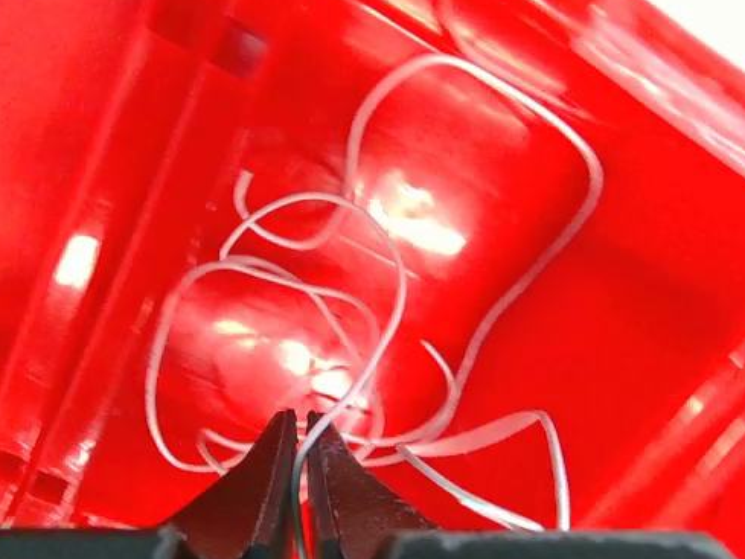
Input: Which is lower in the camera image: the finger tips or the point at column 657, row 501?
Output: The point at column 657, row 501.
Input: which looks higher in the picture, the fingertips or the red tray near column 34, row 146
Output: The red tray near column 34, row 146.
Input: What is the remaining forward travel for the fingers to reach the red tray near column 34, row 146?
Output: ~6.6 cm.
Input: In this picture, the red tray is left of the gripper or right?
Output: Left.
